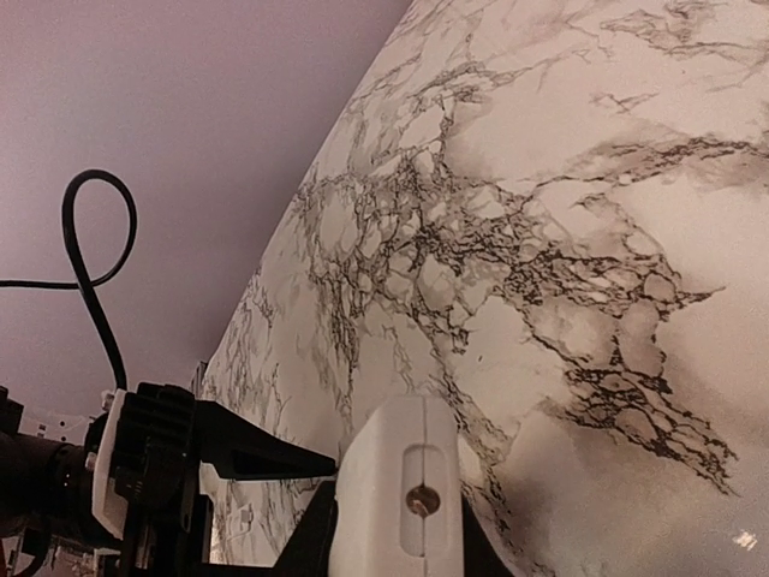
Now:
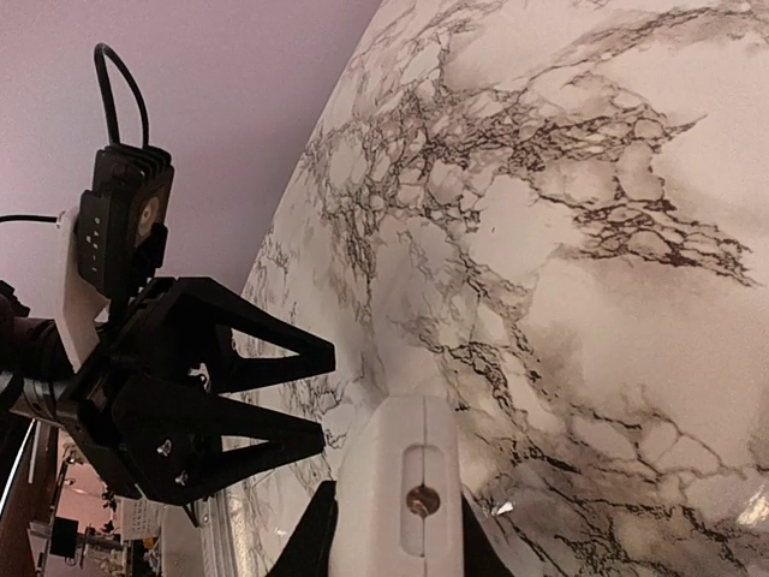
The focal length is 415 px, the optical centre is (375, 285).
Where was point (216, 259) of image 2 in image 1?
[203, 292]
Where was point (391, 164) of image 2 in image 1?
[382, 241]
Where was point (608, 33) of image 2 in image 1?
[630, 148]
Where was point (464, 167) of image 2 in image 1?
[457, 273]
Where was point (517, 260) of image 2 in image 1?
[500, 401]
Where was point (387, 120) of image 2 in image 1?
[382, 187]
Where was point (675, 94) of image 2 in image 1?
[696, 251]
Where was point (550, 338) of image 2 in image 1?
[523, 493]
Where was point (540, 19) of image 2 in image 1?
[554, 110]
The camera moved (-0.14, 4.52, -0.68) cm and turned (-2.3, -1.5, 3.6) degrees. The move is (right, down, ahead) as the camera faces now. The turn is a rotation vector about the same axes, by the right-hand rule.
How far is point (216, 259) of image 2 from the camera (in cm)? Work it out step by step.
Match in image 1: (203, 292)
Lens distortion: too large to triangulate
Depth ≈ 62.7 cm
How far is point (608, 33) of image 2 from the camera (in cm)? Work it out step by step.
Match in image 1: (630, 148)
Lens distortion: too large to triangulate
Depth ≈ 13.9 cm
